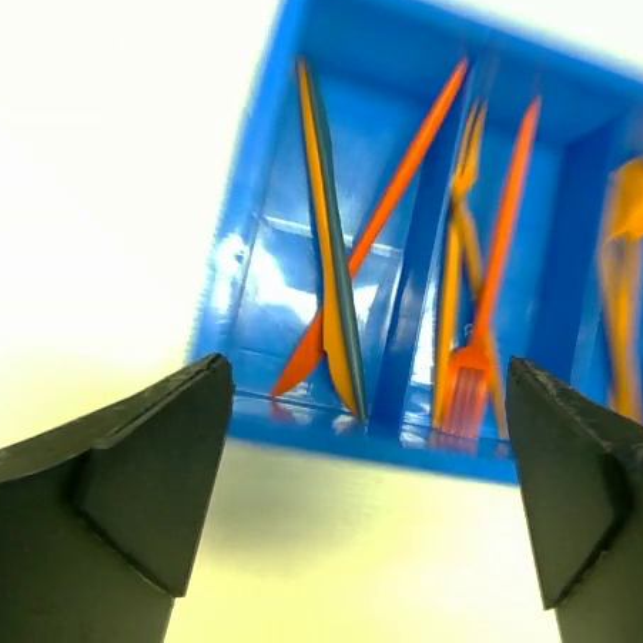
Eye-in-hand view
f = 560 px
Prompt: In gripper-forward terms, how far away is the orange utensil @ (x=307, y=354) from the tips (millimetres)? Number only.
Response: 88

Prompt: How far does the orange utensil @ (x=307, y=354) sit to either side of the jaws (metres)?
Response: left: 0.038

